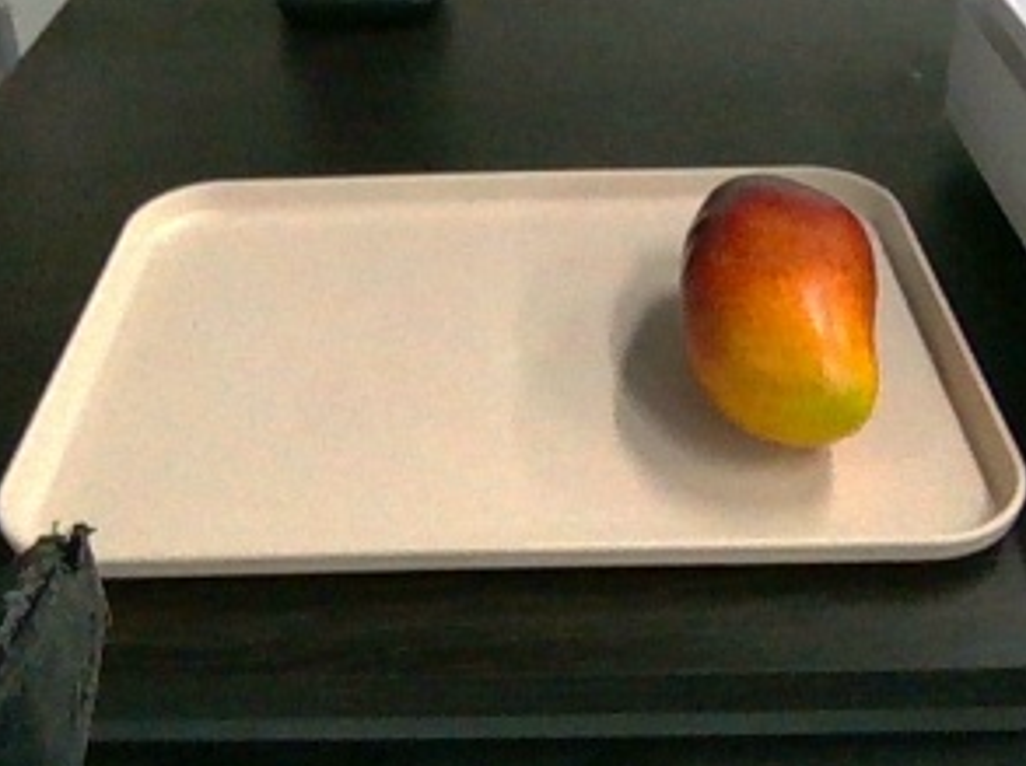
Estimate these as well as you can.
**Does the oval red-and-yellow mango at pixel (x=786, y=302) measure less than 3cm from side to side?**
No.

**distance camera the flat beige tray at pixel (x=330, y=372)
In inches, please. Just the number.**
19.3

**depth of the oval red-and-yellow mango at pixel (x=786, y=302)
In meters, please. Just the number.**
0.424

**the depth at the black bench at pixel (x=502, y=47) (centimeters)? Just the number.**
73.2

